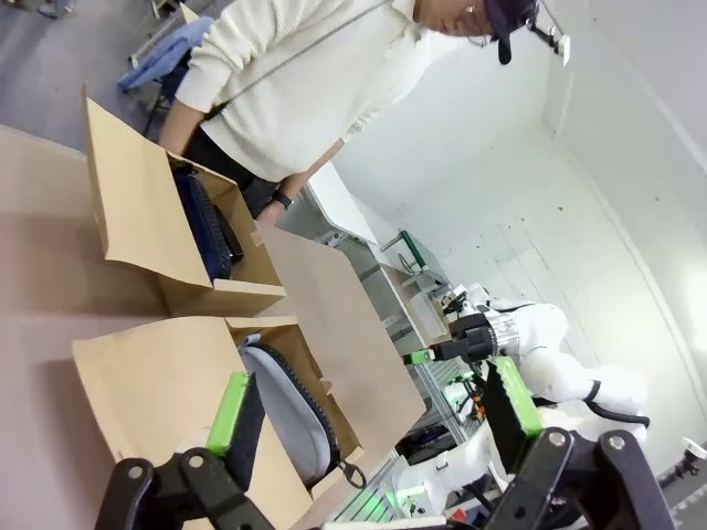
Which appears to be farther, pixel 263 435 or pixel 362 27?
pixel 362 27

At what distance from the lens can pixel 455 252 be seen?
3.393 m

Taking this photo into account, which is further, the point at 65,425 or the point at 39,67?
the point at 39,67

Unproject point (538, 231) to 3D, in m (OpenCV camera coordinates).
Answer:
(1.584, -0.338, 3.170)

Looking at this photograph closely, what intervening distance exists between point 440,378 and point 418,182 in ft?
5.923

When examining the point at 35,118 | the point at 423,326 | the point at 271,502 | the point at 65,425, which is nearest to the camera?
the point at 65,425

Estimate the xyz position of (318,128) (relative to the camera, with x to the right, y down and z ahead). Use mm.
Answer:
(-76, -312, 839)

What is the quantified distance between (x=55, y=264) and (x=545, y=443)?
479 mm

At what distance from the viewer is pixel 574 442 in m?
0.086

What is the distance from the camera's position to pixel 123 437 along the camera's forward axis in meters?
0.276

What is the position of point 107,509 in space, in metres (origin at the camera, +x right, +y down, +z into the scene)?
(-0.056, 0.054, 0.067)

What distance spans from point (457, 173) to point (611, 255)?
61.43 inches

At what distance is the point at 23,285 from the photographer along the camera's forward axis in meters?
0.315

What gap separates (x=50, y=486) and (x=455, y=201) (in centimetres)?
352.8

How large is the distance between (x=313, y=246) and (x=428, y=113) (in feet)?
6.365

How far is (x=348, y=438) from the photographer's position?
59.0 centimetres

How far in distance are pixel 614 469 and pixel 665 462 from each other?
3837 mm

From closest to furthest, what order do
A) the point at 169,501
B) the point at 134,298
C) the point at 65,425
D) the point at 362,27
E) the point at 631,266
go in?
1. the point at 169,501
2. the point at 65,425
3. the point at 134,298
4. the point at 362,27
5. the point at 631,266

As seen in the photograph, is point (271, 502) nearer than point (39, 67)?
Yes

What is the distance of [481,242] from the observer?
10.914ft

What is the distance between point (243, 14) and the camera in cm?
60.7

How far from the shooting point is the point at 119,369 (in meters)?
0.313

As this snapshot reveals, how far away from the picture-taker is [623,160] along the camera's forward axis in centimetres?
263.0
